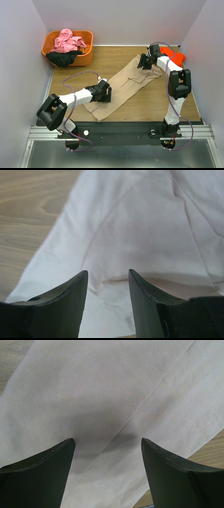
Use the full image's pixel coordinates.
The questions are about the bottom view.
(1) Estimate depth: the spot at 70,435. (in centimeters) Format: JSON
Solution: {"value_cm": 15.1}
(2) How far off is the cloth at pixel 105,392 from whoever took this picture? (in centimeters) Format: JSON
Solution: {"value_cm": 13.8}
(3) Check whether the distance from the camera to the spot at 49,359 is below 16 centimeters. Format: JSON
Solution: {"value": true}
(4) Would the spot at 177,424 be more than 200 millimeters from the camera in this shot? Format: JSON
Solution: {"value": false}
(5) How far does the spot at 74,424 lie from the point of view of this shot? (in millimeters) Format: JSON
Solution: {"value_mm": 147}
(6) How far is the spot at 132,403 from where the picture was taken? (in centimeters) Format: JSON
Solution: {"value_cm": 14.5}
